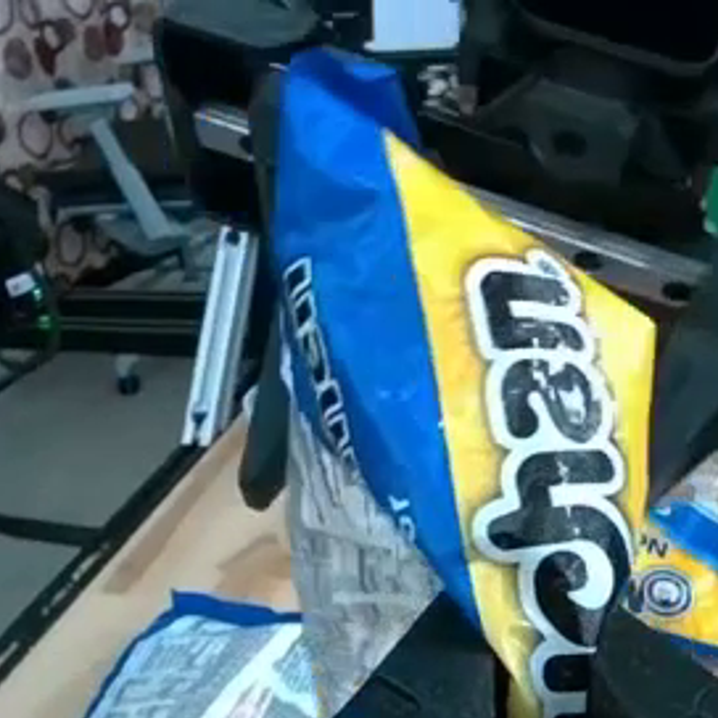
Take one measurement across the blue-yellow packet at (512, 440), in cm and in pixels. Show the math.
Real span ≈ 3.4 cm
Edges: (379, 500), (649, 380)
Apparent span = √((649 - 379)² + (500 - 380)²) = 295 px
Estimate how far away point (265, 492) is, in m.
0.148
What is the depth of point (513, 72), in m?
0.178
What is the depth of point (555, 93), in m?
0.176
